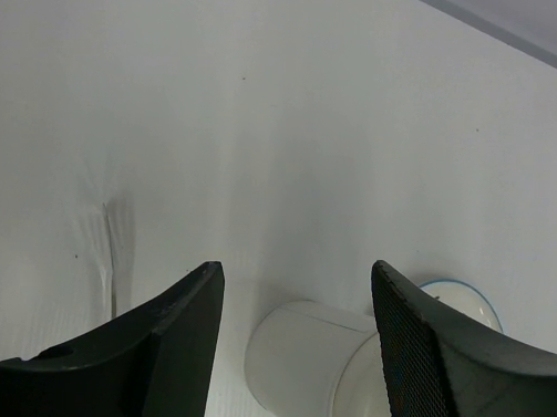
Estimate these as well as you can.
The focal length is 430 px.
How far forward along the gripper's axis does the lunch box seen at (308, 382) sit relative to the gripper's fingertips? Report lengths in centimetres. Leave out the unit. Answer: 1.9
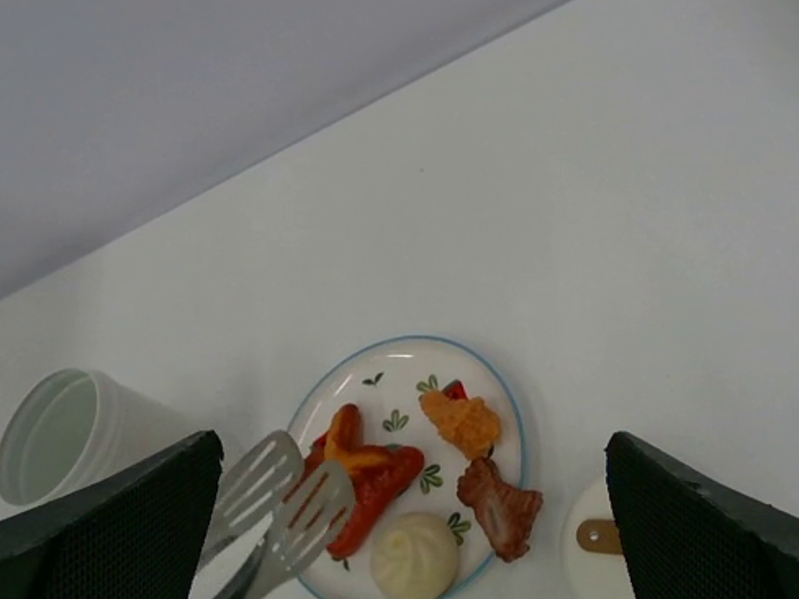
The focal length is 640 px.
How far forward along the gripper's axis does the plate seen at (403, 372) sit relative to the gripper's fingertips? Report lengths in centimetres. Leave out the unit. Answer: 23.2
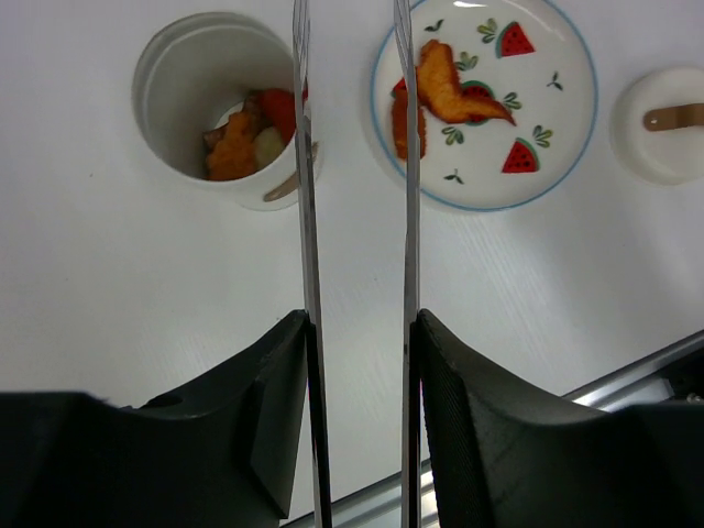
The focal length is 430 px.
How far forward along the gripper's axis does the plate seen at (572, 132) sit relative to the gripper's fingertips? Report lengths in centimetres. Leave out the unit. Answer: 26.9
